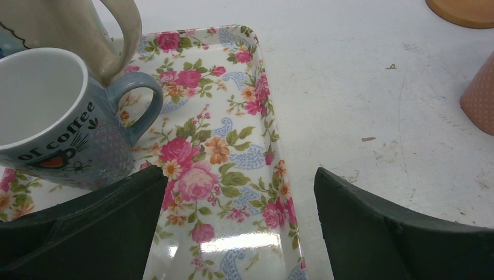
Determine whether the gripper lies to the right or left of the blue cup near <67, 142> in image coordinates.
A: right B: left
A
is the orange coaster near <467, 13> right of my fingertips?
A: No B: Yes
B
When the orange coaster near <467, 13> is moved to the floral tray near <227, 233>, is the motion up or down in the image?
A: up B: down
B
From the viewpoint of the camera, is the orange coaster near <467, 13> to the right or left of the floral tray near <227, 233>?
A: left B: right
B
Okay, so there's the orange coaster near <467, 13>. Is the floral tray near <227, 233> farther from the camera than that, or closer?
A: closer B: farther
A
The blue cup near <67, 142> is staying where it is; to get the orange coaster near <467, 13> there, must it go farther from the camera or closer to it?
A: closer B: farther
A
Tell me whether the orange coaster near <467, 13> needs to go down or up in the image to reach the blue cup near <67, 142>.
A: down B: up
A
